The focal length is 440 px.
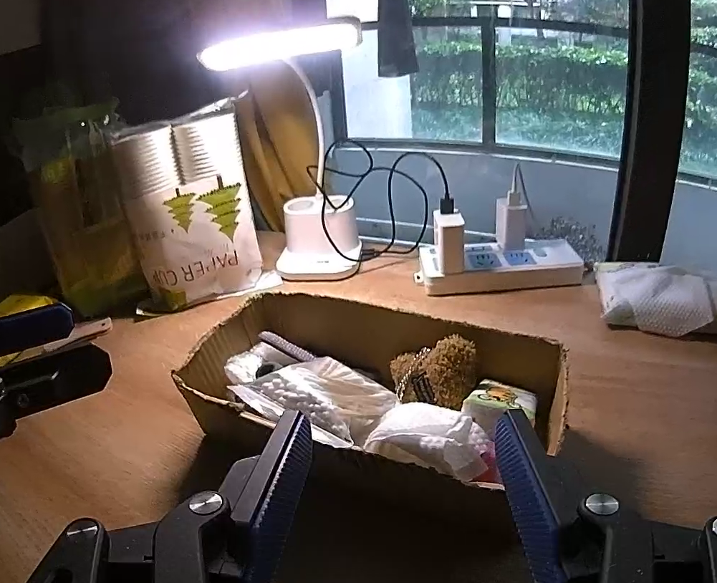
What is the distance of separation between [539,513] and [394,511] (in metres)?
0.206

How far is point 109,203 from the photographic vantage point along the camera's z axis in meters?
0.460

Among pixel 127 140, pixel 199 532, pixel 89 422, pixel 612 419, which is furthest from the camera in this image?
pixel 127 140

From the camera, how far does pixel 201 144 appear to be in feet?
1.423

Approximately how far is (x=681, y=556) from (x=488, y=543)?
0.680 ft

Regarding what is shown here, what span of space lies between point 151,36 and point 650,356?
704 mm

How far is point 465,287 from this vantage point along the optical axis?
478 millimetres

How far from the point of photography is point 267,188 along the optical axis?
0.605 meters

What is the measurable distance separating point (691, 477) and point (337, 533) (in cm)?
25.7

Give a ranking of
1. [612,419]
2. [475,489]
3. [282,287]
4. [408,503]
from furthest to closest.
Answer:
1. [282,287]
2. [612,419]
3. [408,503]
4. [475,489]

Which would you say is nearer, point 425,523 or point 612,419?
point 425,523

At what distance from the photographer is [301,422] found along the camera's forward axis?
11.6 centimetres

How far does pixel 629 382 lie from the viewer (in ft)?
1.076

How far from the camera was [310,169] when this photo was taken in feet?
1.862

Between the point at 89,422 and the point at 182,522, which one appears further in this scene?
the point at 89,422

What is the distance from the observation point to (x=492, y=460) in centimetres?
24.3

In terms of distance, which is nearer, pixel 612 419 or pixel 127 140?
pixel 612 419

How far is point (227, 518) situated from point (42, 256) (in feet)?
2.066

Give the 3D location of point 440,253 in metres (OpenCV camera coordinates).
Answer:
(0.087, -0.041, 0.462)

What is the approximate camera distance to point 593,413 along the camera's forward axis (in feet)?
1.011

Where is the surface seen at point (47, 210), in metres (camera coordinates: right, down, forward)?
(-0.374, -0.098, 0.426)

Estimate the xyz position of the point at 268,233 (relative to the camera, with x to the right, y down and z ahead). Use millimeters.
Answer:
(-139, -88, 665)

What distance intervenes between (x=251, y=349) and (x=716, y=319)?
45.3 cm
